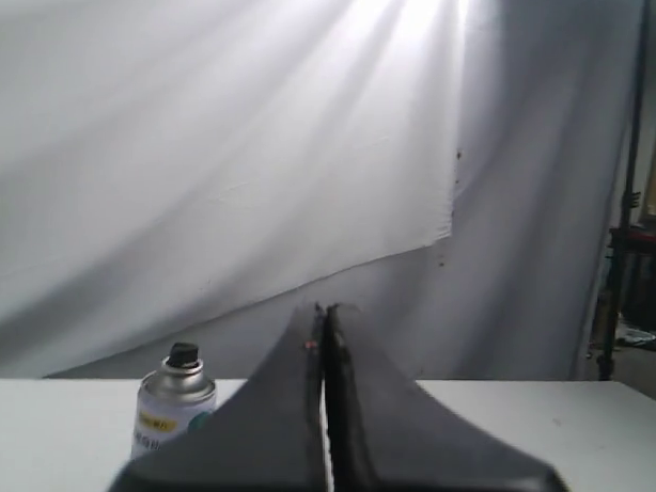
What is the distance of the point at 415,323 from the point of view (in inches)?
46.28

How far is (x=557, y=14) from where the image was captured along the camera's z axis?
1165mm

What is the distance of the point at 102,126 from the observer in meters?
0.80

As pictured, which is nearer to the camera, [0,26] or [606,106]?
[0,26]

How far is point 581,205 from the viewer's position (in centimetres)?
127.7

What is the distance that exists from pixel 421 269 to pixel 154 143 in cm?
61.4

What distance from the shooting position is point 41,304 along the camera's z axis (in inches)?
32.27

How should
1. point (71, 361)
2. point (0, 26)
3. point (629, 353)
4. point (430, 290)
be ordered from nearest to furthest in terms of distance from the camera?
1. point (0, 26)
2. point (71, 361)
3. point (430, 290)
4. point (629, 353)

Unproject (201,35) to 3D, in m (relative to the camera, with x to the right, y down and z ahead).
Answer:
(-0.204, -0.340, 0.836)

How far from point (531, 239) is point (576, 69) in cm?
40.3

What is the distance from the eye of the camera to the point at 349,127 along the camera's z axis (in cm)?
99.6

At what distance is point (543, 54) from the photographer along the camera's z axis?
1167mm

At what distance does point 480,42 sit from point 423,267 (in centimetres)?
49.0

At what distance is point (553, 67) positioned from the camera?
118.5 centimetres

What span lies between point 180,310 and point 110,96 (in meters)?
0.37

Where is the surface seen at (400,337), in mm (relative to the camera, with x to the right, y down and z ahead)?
(158, 201, 1170)

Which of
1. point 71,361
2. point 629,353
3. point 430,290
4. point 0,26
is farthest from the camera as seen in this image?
point 629,353

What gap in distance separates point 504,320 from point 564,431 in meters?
0.51

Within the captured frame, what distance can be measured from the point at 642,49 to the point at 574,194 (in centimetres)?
38.4

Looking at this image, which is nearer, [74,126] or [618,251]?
[74,126]

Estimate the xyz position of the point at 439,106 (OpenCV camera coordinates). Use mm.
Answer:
(229, -288, 1075)

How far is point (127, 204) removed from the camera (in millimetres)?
840

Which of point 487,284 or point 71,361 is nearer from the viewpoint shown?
point 71,361
